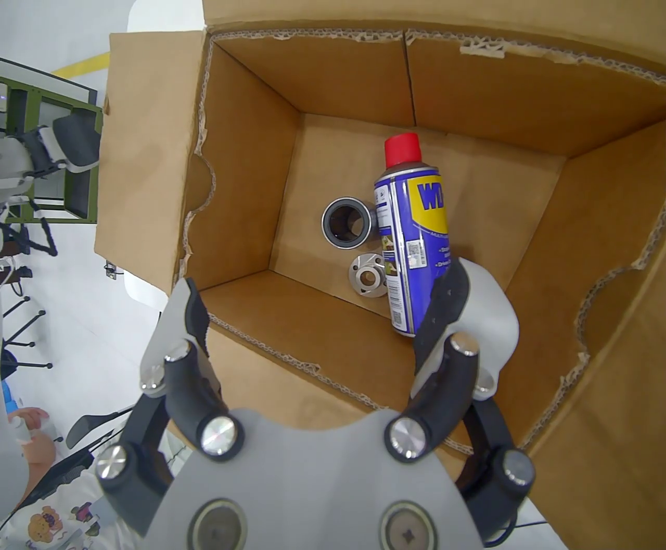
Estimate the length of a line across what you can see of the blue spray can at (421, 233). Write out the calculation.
Actual size: about 6.2 cm
Edges: (380, 238), (447, 230)
Size in pixels = sqrt((447 - 380)^2 + (238 - 230)^2) = 67 px
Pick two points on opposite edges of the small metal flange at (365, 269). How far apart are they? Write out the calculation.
Actual size: about 5.5 cm
Edges: (363, 253), (369, 298)
Size in pixels = sqrt((369 - 363)^2 + (298 - 253)^2) = 45 px
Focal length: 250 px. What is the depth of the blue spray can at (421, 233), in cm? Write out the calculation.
Depth = focal length * actual size / size in pixels = 250 * 6.2 / 67 = 23.1 cm
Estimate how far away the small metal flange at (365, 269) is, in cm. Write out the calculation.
Depth = focal length * actual size / size in pixels = 250 * 5.5 / 45 = 30.6 cm
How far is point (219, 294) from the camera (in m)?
0.274
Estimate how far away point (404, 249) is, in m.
0.232
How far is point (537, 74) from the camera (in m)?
0.125
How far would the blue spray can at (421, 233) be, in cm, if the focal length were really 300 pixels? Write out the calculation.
Depth = focal length * actual size / size in pixels = 300 * 6.2 / 67 = 27.8 cm
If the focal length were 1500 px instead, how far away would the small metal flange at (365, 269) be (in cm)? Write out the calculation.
Depth = focal length * actual size / size in pixels = 1500 * 5.5 / 45 = 183.3 cm
